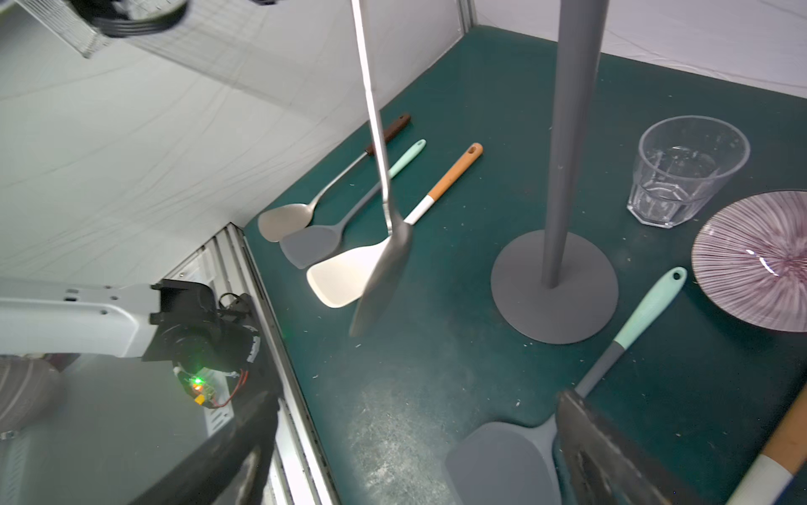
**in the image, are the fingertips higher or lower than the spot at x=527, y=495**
The fingertips are higher in the image.

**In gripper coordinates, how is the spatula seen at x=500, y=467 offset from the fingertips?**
84 millimeters right, 221 millimeters down and 99 millimeters forward to get there.

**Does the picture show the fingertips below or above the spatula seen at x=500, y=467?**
In the picture, the fingertips are above the spatula seen at x=500, y=467.

